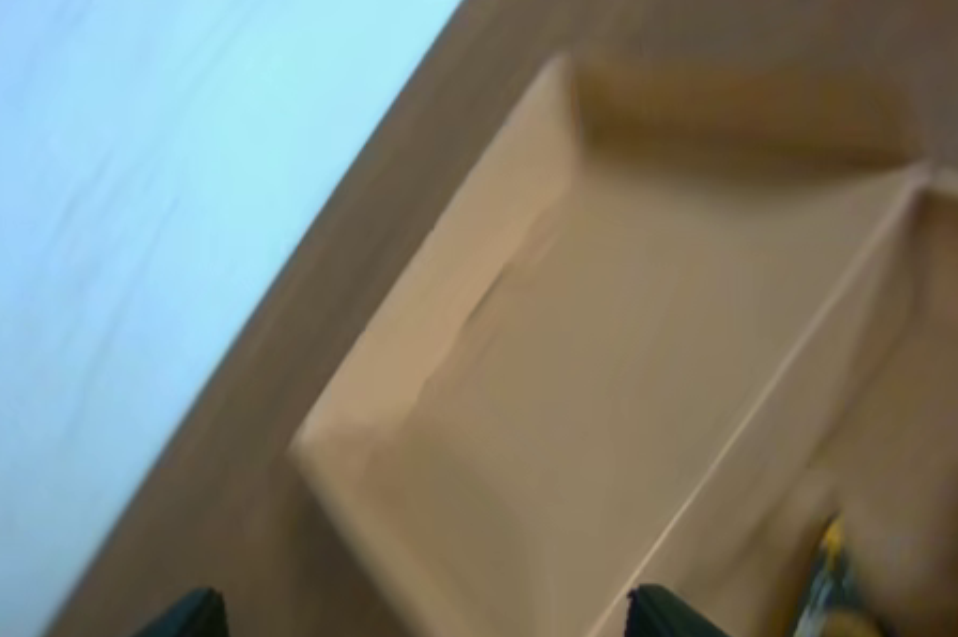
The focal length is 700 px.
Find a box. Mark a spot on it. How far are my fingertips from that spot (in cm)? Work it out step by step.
Where the fingertips would meet: pixel (428, 621), depth ≈ 9.5 cm
Box: pixel (730, 321), depth ≈ 22.1 cm
Ahead = object depth - fingertip depth = 22.1 - 9.5 = 12.6 cm
Right of the fingertips ≈ 9.5 cm
Down from the fingertips ≈ -5.1 cm
Distance = sqrt(ahead^2 + right^2 + down^2) = sqrt(12.6^2 + 9.5^2 + (-5.1)^2) = 16.6 cm
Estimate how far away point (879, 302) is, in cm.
23.3
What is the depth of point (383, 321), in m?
0.286
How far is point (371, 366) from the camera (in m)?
0.290
